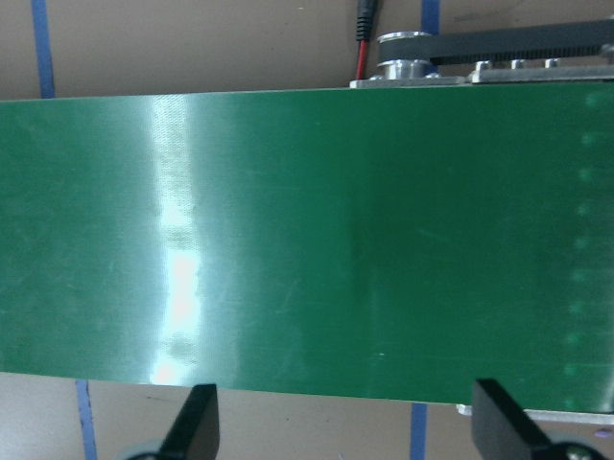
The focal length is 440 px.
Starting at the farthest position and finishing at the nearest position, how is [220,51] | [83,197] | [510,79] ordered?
[220,51] → [83,197] → [510,79]

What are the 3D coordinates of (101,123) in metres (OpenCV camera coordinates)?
(-0.102, -0.050, 0.213)

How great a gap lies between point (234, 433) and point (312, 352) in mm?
145

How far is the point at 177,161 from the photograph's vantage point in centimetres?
21.2

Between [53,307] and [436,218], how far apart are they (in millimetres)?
202

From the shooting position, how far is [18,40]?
0.29 metres

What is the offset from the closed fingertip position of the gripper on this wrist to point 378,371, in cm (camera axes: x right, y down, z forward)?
(2.1, 1.0, 5.6)

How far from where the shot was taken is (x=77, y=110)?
213 mm

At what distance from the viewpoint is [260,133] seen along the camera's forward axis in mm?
204

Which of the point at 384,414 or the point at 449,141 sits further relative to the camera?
the point at 384,414

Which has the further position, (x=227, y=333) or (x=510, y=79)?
(x=227, y=333)

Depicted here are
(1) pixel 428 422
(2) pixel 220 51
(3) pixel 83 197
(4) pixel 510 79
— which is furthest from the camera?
(1) pixel 428 422

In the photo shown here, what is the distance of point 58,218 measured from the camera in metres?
0.23

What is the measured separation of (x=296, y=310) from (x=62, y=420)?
0.809 ft

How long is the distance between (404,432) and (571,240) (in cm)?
17.9

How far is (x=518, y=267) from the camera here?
0.20 m

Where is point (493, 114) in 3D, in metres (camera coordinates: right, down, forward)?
(0.077, -0.048, 0.189)

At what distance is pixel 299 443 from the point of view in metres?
0.31

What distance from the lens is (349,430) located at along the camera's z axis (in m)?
0.31

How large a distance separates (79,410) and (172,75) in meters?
0.26

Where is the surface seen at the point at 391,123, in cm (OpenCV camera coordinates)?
(3.5, -4.6, 19.5)

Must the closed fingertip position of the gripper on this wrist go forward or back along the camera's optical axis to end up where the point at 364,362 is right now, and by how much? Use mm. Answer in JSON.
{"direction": "forward", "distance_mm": 57}

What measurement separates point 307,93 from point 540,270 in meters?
0.13

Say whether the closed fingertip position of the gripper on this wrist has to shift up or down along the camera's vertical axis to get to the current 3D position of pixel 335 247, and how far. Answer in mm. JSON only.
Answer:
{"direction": "up", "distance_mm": 50}

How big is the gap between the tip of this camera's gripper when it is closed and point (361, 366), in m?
0.06

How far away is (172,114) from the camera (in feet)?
0.68

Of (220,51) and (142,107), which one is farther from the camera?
(220,51)
